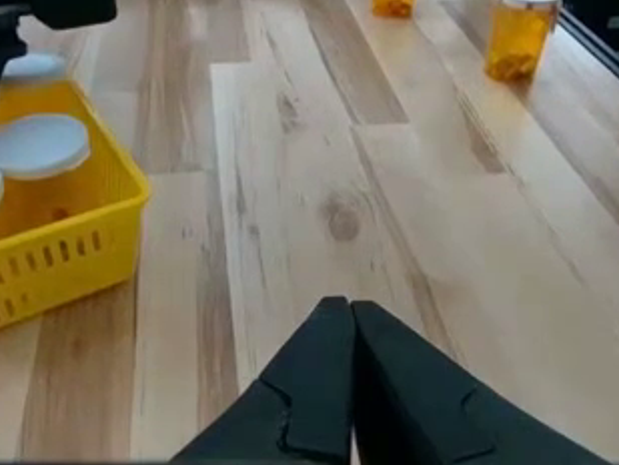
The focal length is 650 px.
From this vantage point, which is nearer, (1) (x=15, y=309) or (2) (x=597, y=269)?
(1) (x=15, y=309)

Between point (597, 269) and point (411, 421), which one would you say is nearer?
point (411, 421)

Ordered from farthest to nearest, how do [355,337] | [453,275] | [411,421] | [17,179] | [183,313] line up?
[453,275] > [183,313] > [17,179] > [355,337] > [411,421]

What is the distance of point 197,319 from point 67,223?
7.6cm

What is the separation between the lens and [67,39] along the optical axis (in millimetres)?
527

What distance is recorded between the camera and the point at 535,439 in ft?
0.206

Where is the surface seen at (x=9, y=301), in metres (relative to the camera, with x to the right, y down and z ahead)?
(-0.131, 0.030, 0.280)

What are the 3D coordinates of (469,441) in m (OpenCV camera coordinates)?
(0.015, 0.020, 0.062)

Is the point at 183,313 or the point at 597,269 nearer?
the point at 183,313

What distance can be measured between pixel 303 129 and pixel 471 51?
0.188m

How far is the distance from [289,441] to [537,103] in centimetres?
45.9

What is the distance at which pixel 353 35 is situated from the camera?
21.69 inches

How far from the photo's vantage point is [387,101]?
46.5 cm

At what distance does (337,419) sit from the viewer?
0.066 m

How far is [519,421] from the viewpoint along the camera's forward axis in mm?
67

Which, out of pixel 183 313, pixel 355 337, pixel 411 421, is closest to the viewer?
pixel 411 421

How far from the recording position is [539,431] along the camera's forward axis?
0.064 metres

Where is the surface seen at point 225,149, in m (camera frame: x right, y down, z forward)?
(-0.054, -0.053, 0.413)

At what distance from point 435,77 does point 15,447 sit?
0.383 meters

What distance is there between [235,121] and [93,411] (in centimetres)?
23.3

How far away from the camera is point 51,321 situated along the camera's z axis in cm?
29.9

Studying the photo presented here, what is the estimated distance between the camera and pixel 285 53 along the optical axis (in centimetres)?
52.0

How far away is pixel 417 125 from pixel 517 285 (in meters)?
0.155
